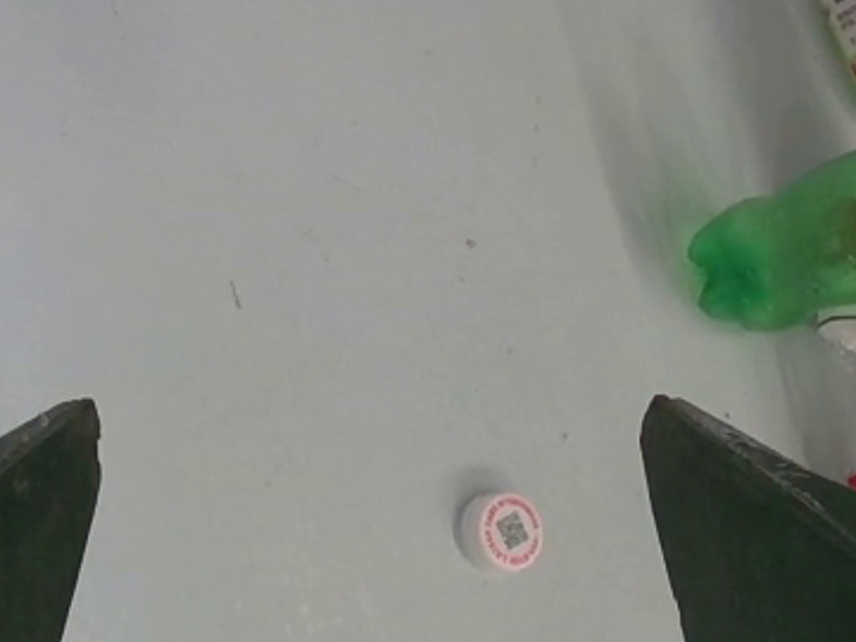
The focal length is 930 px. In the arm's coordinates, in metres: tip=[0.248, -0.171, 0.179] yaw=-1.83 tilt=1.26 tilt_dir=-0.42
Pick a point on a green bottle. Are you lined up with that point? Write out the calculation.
Green bottle: pixel (850, 229)
Going straight down, the gripper lands at: (143, 530)
Offset right in the picture: about 0.242 m
Offset up in the picture: about 0.114 m
Picture right, in the arm's axes = (cos(yaw), sin(yaw)) = (cos(-1.83), sin(-1.83)) = (-0.256, -0.967)
Picture up, in the arm's axes = (-sin(yaw), cos(yaw)) = (0.967, -0.256)
Move = offset right * picture right + offset up * picture up = 0.242 * (-0.256, -0.967) + 0.114 * (0.967, -0.256) = (0.048, -0.263) m
New position = tip + move = (0.248, -0.171) + (0.048, -0.263) = (0.296, -0.434) m
Distance to move = sqrt(0.048^2 + (-0.263)^2) = 0.267 m
Lined up (within 0.02 m)? 0.267 >= 0.02, so no
